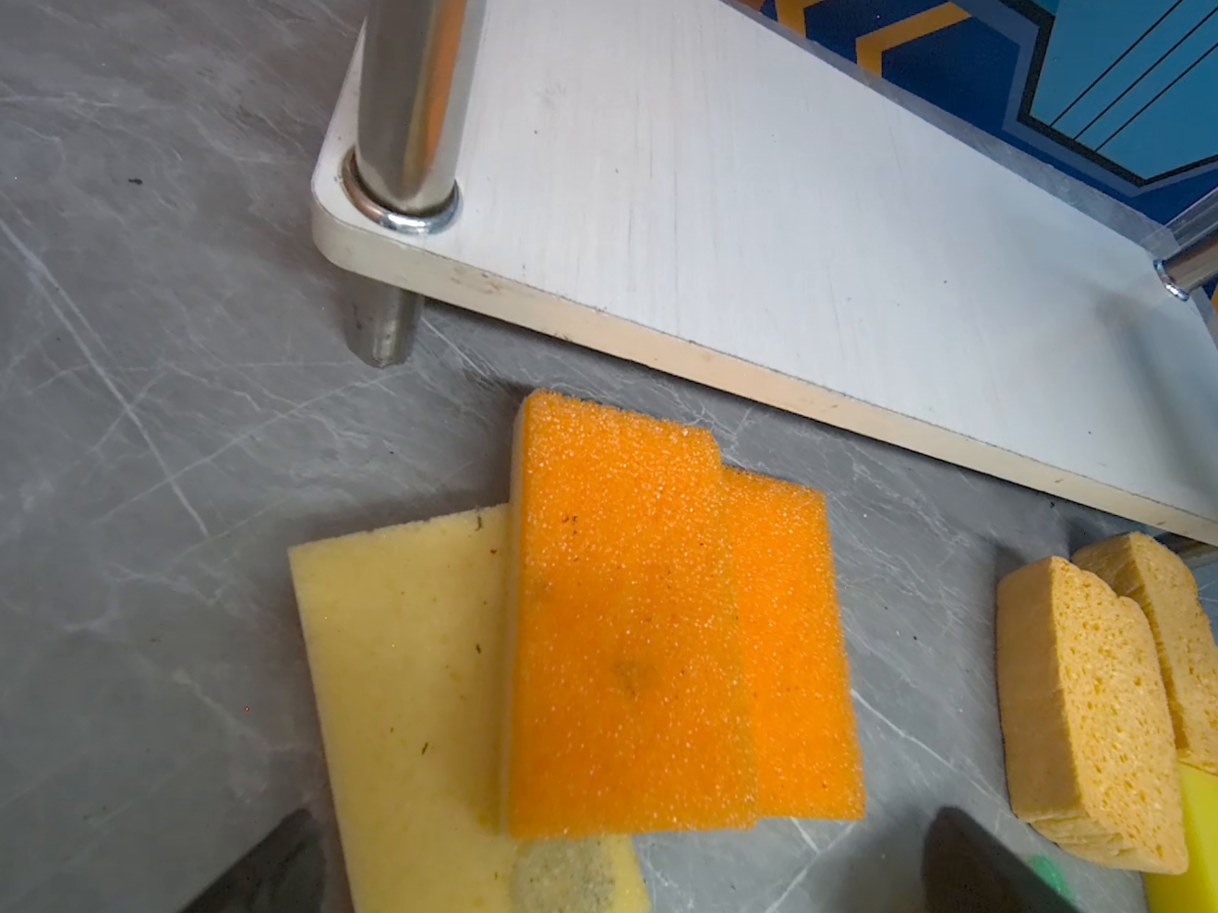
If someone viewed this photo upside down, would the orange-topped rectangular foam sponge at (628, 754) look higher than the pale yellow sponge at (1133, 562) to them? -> yes
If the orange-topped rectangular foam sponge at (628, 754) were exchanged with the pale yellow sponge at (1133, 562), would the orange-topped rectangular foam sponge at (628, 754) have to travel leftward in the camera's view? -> no
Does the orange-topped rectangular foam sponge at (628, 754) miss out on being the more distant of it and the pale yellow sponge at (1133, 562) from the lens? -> yes
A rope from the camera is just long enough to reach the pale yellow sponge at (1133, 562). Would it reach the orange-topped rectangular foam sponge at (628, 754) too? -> yes
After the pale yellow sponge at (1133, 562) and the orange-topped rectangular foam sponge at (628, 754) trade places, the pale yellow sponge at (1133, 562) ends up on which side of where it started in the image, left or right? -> left
